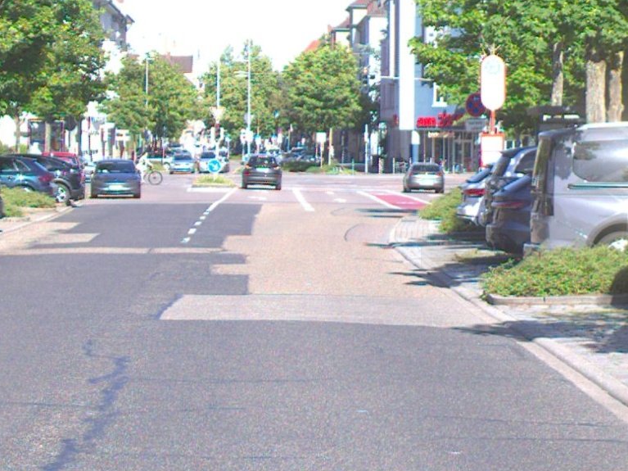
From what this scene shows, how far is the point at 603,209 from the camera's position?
1204 inches

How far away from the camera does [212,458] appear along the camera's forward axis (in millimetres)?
13789

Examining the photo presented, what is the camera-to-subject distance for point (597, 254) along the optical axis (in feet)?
97.2

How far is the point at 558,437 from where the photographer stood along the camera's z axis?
51.1 feet

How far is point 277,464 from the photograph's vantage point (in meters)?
13.7

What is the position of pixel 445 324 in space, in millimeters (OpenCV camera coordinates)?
(1204, 812, 25827)

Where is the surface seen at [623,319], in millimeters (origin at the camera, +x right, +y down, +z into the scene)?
(2914, 792, 26485)

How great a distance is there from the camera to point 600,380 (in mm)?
19561

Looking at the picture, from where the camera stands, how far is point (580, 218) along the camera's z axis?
101 ft

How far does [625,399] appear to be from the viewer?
1806 centimetres

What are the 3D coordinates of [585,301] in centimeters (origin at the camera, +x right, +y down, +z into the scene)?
(273, 66, 2832)

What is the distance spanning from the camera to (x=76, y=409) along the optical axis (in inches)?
641
